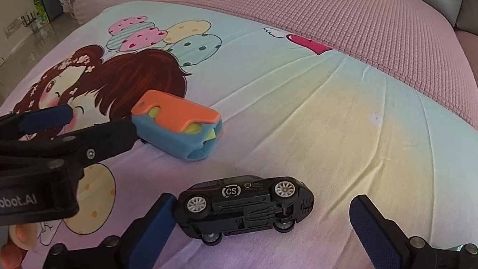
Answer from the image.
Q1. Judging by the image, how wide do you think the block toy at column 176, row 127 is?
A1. 4.0cm.

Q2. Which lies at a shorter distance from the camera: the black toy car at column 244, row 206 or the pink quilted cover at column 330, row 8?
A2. The black toy car.

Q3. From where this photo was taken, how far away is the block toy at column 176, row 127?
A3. 14.0cm.

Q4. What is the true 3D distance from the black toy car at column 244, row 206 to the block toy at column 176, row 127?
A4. 7.2cm.

